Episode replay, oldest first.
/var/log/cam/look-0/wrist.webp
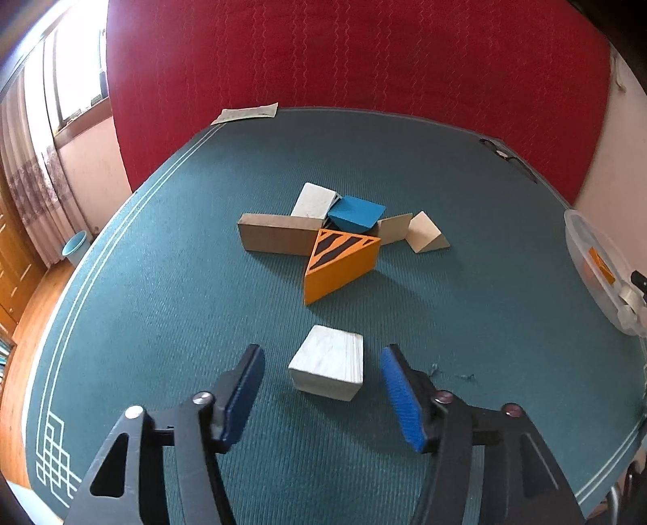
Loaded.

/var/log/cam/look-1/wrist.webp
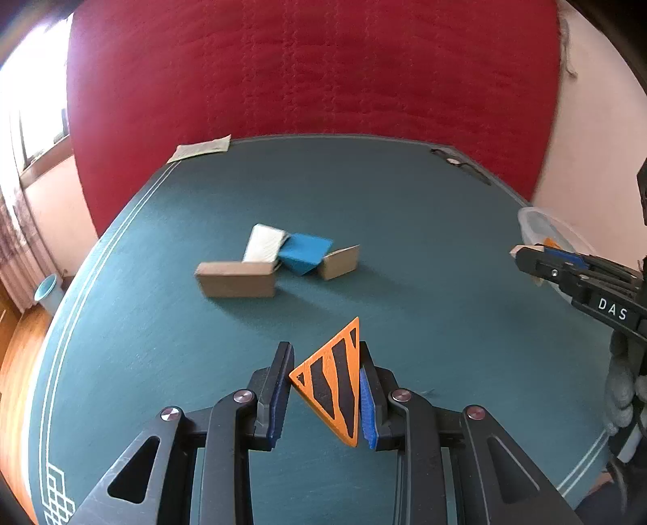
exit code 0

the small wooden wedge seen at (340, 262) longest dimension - 1.5in.
